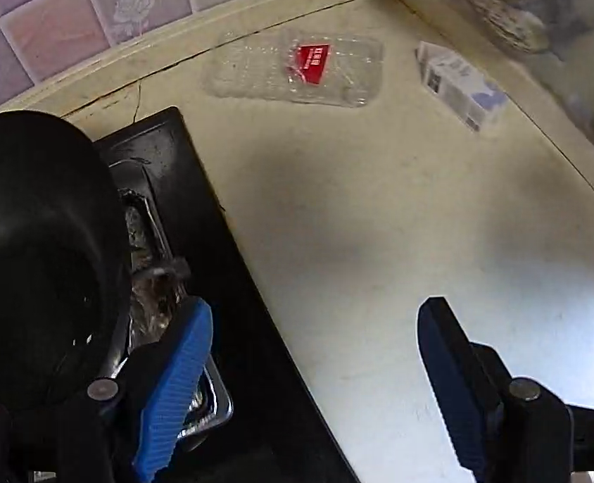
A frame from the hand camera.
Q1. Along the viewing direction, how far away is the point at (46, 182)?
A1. 0.269 metres

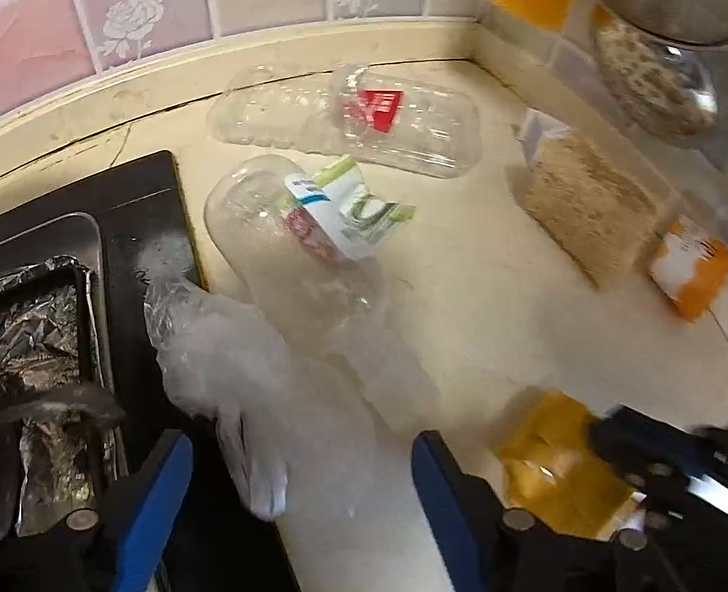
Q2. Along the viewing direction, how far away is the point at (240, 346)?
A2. 0.151 metres

